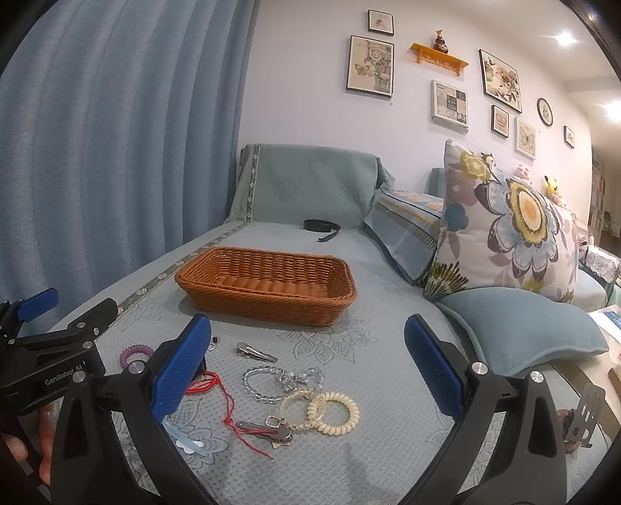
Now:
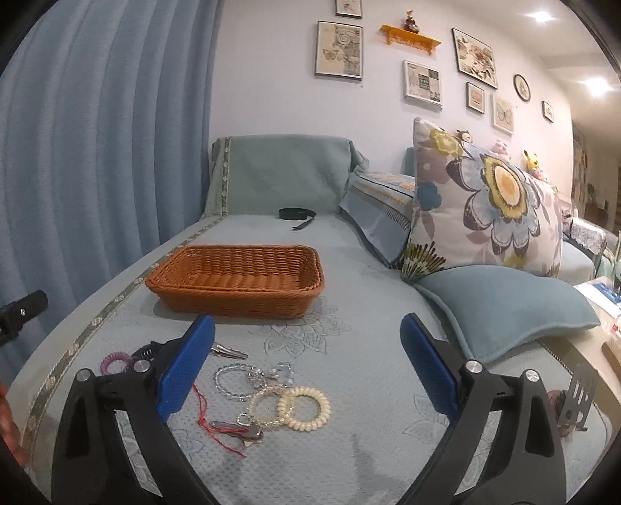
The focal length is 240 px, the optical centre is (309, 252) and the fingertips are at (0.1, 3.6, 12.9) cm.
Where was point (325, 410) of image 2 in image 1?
[355, 415]
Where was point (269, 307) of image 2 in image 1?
[299, 314]
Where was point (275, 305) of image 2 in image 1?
[305, 312]
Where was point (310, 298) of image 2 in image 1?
[341, 307]
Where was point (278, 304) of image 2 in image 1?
[309, 311]
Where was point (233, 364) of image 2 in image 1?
[263, 366]
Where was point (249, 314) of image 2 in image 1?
[278, 319]
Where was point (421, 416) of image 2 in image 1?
[442, 426]
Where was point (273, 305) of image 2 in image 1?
[303, 312]
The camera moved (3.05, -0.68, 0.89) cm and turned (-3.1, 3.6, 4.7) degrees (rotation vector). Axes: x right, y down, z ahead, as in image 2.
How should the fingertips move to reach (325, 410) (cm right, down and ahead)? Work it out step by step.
In image 1: (355, 415)
Lens distortion: too large to triangulate
Depth ≈ 20.9 cm
Right of the camera ≈ 1.6 cm
Down from the camera ≈ 16.3 cm
Offset = (right, down, depth) − fingertips = (1.6, 16.3, 20.9) − (0.1, 3.6, 12.9) = (1.5, 12.7, 8.0) cm
Would closing now pinch that exact spot? no
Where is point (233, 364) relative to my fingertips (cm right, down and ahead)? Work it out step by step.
In image 1: (263, 366)
Lens distortion: too large to triangulate
Depth ≈ 26.4 cm
Right of the camera ≈ -9.4 cm
Down from the camera ≈ 13.8 cm
Offset = (right, down, depth) − fingertips = (-9.4, 13.8, 26.4) − (0.1, 3.6, 12.9) = (-9.5, 10.2, 13.5) cm
Would closing now pinch that exact spot? no
